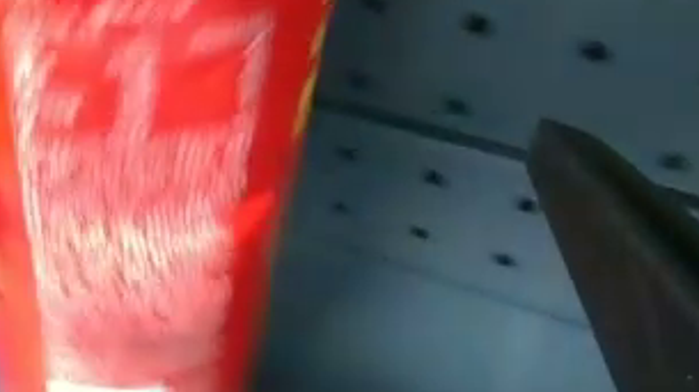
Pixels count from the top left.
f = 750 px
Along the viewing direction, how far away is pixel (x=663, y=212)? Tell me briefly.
Roughly 4.1 inches from the viewpoint.
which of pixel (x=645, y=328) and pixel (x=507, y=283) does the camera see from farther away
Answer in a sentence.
The farther one is pixel (x=507, y=283).
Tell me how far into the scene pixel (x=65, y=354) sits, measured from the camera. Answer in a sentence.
That's 5.8 inches.
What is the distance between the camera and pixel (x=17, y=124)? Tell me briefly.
Depth: 4.4 inches.
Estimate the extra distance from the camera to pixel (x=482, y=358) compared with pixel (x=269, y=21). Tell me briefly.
About 4.4 inches further away.
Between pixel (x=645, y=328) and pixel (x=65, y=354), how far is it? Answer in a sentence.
The distance is about 4.2 inches.
